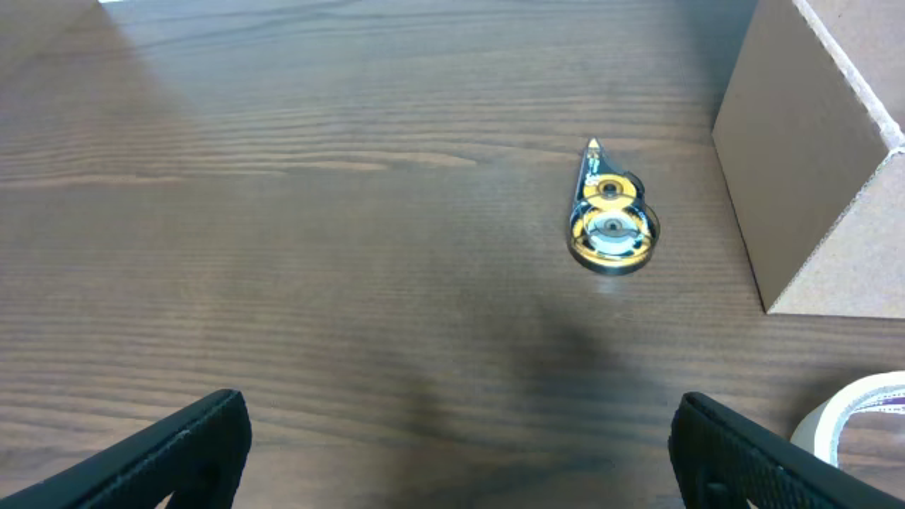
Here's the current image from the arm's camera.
if the hand moves 30 mm straight ahead, does it still fall short of the tape roll located at x=874, y=393 -> Yes
To get my fingers lined up with the tape roll located at x=874, y=393, which way and how far do I move sideways (millimetres)? -> 155 mm right
